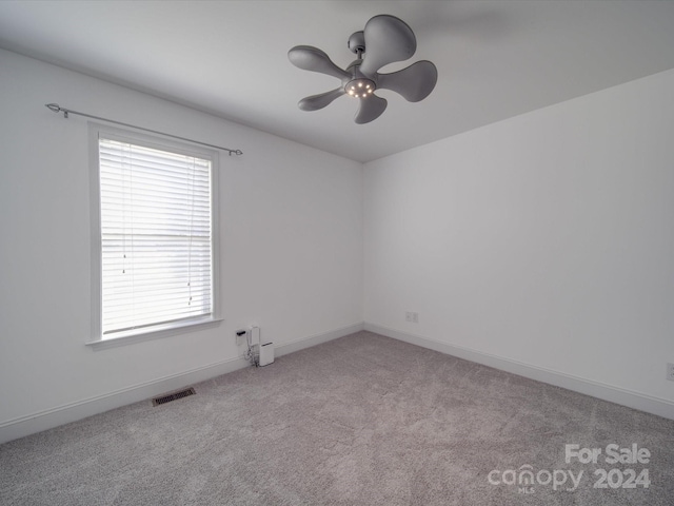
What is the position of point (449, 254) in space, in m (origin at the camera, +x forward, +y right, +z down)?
(3.29, 1.36, 0.02)

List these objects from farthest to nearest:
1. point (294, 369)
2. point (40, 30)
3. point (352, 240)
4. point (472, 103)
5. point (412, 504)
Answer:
point (352, 240) → point (294, 369) → point (472, 103) → point (40, 30) → point (412, 504)

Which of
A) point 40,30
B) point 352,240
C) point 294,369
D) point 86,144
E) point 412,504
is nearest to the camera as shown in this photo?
point 412,504

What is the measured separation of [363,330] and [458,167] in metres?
2.68

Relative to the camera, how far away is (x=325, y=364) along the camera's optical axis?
120 inches

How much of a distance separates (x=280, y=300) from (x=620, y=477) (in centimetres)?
296

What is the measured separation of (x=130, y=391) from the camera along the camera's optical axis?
7.43 feet

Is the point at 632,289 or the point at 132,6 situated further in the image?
the point at 632,289

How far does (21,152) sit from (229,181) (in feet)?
4.67

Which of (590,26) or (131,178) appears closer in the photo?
(590,26)

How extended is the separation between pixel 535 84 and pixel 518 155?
70 centimetres

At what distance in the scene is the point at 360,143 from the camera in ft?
11.2

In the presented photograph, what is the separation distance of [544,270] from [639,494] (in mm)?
1652

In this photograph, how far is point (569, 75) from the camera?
81.0 inches

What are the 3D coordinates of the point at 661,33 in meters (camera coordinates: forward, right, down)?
(1.62, 1.94, -1.31)

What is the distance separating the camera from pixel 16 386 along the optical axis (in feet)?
6.05

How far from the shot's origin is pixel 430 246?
3469 millimetres

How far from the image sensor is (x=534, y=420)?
6.61 feet

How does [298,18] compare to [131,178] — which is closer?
[298,18]

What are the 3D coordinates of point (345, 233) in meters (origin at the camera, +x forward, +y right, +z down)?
(4.03, 0.13, -0.29)

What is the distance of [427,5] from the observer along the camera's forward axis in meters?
1.47

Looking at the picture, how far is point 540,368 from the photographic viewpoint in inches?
103

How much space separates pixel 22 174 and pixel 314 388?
2725 mm
